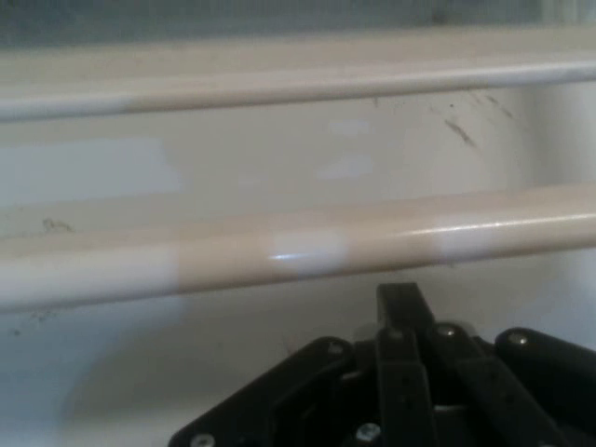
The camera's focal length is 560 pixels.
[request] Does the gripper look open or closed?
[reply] It looks closed.
[request] How far off is the spot at pixel <538, 109> from whoever took this picture (cm)? Use a full sentence.
[reply] The image puts the spot at pixel <538, 109> at a depth of 34.5 cm.
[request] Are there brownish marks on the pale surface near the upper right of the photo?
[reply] Yes, there are.
[request] Which object lies further away from the lens, the cream handle bar at <298, 246> or the spot at pixel <7, 321>? Use a full sentence.
[reply] Between the cream handle bar at <298, 246> and the spot at pixel <7, 321>, the greater distance from the camera belongs to the spot at pixel <7, 321>.
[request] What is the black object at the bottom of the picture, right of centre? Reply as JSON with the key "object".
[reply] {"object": "robot gripper"}
